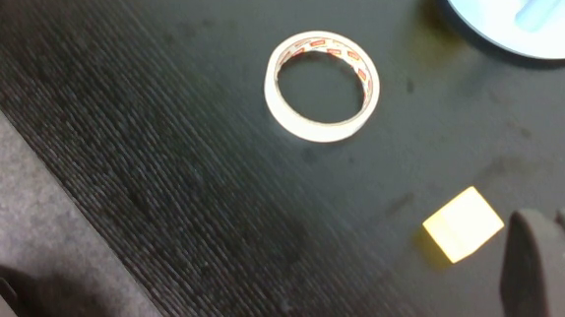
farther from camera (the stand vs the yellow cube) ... The stand.
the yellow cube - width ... 4.8cm.
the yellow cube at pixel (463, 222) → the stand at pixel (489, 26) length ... 21.8cm.
